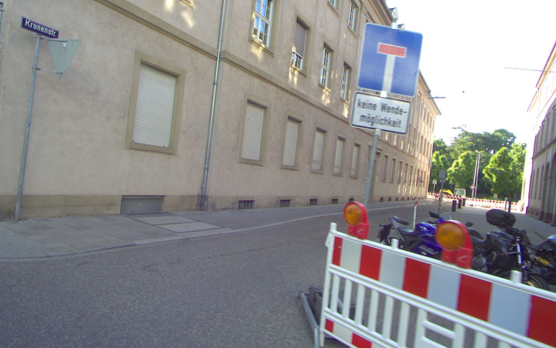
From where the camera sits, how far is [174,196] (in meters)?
10.1

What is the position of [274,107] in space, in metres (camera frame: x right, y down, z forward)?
(-0.14, -2.55, 13.69)

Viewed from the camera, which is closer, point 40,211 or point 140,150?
point 40,211

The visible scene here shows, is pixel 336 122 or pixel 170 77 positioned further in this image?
pixel 336 122

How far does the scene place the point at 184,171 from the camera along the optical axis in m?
10.4

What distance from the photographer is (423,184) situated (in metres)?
47.9

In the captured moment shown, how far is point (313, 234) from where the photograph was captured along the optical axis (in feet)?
31.4

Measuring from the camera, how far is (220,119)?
1109cm

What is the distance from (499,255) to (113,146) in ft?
27.2

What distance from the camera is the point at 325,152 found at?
1827 cm

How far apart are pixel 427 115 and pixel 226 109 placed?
28.9 ft

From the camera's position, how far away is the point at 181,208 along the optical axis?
10.4m

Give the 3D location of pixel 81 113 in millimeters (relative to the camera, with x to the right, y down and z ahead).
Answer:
(-4394, -1303, 7675)

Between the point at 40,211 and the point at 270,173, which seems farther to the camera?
the point at 270,173

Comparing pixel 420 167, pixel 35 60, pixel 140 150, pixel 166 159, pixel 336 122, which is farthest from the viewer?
pixel 420 167

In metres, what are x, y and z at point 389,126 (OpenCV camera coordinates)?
(1.05, -0.43, 3.22)

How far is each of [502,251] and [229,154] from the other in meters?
8.42

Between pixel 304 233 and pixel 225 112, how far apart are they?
183 inches

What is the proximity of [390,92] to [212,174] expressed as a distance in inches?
336

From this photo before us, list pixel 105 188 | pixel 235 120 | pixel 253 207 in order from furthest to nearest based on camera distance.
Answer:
pixel 253 207, pixel 235 120, pixel 105 188

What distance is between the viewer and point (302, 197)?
1650 cm

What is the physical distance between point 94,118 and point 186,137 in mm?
2788

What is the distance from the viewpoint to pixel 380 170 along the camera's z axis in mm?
27822
